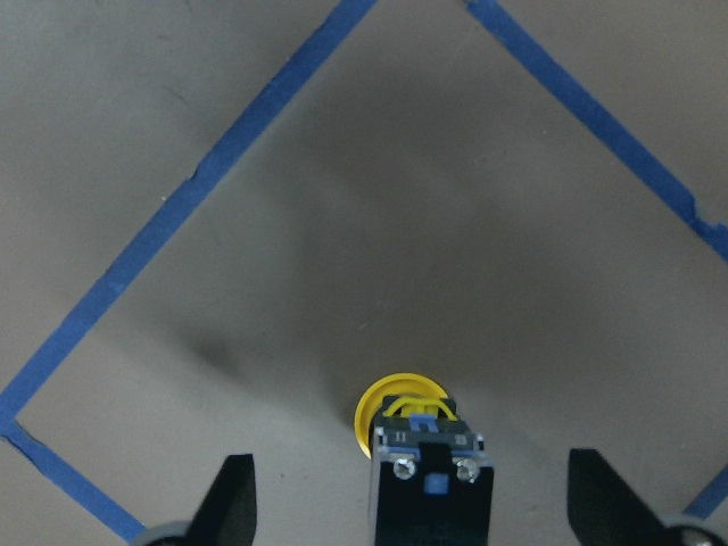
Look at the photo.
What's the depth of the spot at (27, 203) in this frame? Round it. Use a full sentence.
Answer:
The distance between the lens and the spot at (27, 203) is 19 centimeters.
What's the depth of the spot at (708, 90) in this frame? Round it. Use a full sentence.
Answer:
The distance between the lens and the spot at (708, 90) is 20 centimeters.
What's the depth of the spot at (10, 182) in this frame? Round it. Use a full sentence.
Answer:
The distance between the lens and the spot at (10, 182) is 19 centimeters.
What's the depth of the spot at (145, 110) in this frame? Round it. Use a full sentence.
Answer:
The distance between the lens and the spot at (145, 110) is 19 centimeters.
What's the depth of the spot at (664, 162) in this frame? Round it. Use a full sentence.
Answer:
The distance between the lens and the spot at (664, 162) is 20 centimeters.
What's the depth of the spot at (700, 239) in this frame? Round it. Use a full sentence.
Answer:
The distance between the lens and the spot at (700, 239) is 21 centimeters.
